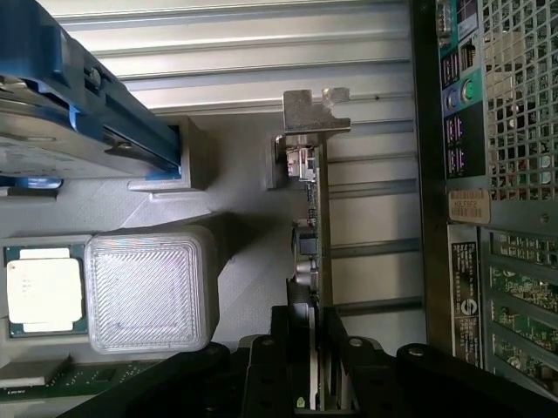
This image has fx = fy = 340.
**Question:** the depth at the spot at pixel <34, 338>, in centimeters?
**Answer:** 20.3 cm

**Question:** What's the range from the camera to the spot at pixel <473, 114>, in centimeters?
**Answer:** 17.6 cm

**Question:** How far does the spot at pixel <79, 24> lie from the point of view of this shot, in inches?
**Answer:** 8.6 in

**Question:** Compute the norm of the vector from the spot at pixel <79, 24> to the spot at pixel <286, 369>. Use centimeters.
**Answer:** 24.3 cm

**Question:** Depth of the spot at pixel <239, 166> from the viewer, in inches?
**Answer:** 8.5 in

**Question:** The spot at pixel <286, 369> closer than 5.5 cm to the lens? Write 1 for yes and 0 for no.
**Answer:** 0

